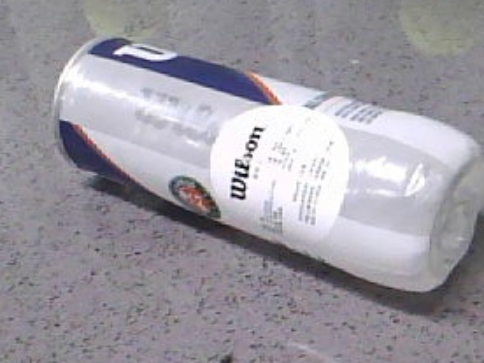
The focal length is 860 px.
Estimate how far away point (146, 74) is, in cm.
42.2
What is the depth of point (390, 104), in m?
0.503
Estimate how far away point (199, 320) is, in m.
0.388
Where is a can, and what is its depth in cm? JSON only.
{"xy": [369, 188], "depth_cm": 35.2}
